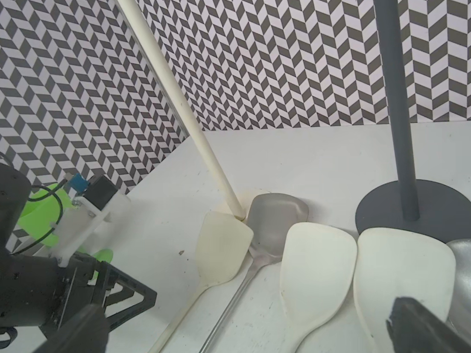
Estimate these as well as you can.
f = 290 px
To reach the spatula at (404,261), the hand has to go right.
Measured from the camera, the spatula at (404,261) is 0.286m away.
